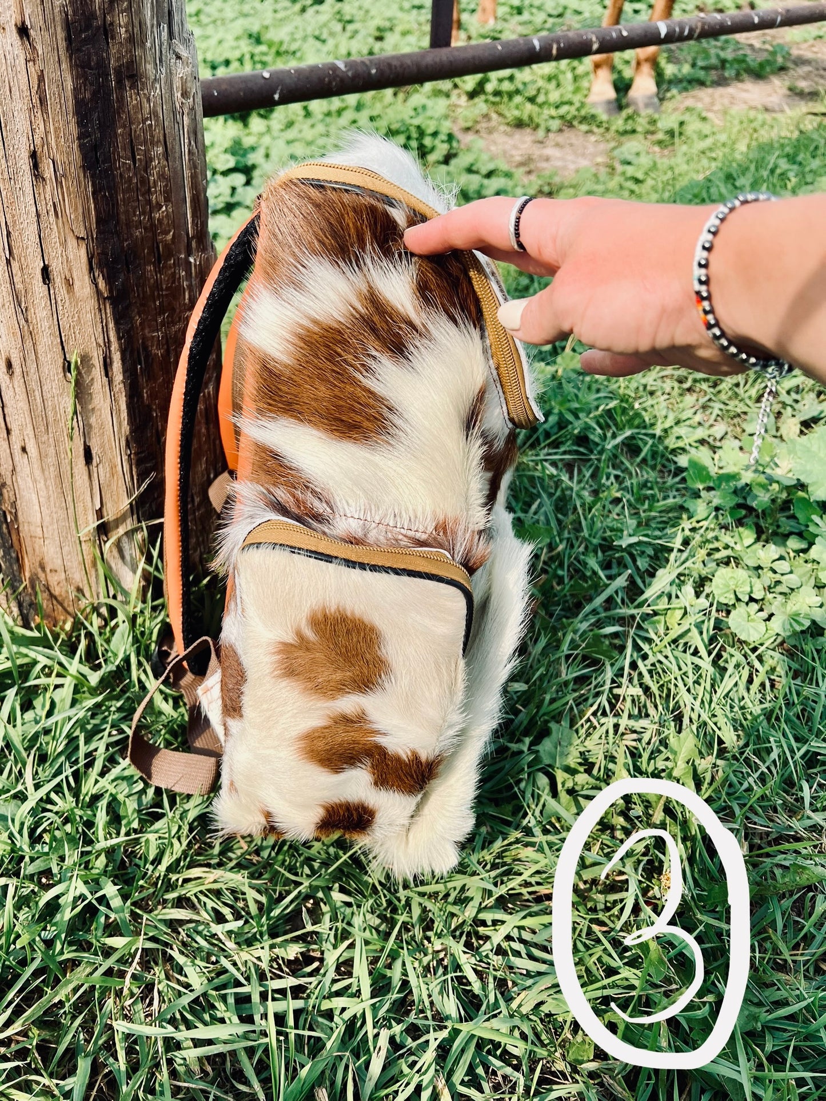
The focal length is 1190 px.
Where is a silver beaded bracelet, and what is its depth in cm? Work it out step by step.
Position in the image: (714, 326)
Edge pixels: (714, 211), (753, 465)
Size in the image = √((753 − 714)² + (465 − 211)²) = 257 px
Actual size ≈ 11.0 cm
Depth = focal length × actual size ÷ size in the image = 1190 × 11.0 ÷ 257 = 50.9 cm
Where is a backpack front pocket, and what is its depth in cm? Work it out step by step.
Position in the image: (338, 684)
Edge pixels: (307, 838), (364, 547)
Size in the image = √((364 − 307)² + (838 − 547)²) = 297 px
Actual size ≈ 15.6 cm
Depth = focal length × actual size ÷ size in the image = 1190 × 15.6 ÷ 297 = 62.5 cm
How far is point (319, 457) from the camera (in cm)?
61.9
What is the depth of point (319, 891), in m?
0.710
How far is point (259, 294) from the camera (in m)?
0.625
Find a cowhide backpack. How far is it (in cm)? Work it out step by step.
Position in the image: (350, 521)
Edge pixels: (339, 829), (366, 135)
Size in the image = √((366 − 339)² + (829 − 135)²) = 695 px
Actual size ≈ 36.4 cm
Depth = focal length × actual size ÷ size in the image = 1190 × 36.4 ÷ 695 = 62.3 cm
